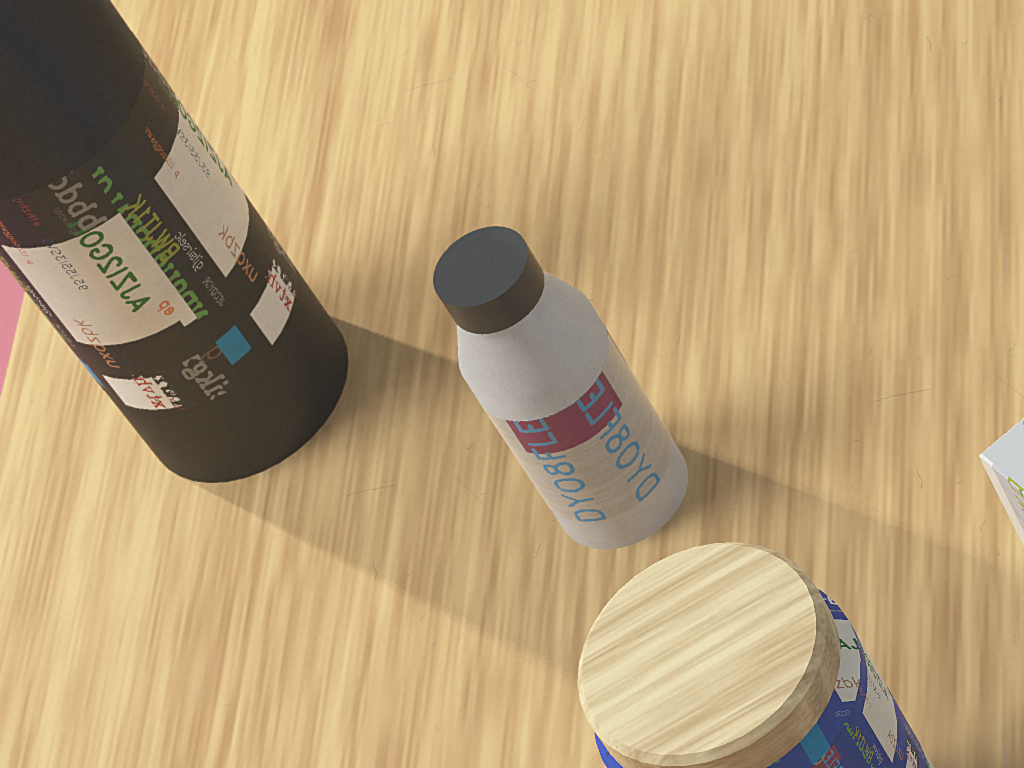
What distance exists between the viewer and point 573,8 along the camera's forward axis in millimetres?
1217

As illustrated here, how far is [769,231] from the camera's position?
1111mm

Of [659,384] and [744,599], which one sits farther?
[659,384]

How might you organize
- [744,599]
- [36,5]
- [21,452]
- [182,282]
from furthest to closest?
1. [21,452]
2. [182,282]
3. [36,5]
4. [744,599]

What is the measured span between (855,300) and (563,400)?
0.125 metres

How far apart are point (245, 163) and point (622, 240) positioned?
6.72 inches

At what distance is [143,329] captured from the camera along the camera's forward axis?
3.543 feet

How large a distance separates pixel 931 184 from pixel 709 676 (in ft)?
0.981

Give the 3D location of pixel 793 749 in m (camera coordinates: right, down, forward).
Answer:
(0.070, 0.090, 0.840)

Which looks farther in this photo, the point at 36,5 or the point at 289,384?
the point at 289,384

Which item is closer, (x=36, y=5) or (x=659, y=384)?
(x=36, y=5)

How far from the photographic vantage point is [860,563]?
3.323 ft

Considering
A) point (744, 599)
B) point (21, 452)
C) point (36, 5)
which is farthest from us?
point (21, 452)

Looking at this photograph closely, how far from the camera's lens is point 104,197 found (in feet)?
3.413

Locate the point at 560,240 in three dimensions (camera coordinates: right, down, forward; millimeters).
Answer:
(16, -48, 1147)

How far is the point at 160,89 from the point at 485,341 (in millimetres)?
143

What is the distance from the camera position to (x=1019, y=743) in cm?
95.2

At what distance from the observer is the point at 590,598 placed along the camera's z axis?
1.046 metres

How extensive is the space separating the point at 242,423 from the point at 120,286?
0.077 m

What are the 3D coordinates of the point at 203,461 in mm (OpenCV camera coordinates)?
(-103, 26, 1132)

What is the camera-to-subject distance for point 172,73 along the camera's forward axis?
128.5cm

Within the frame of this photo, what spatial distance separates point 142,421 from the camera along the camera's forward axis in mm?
1124

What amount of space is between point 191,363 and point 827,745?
1.069 feet
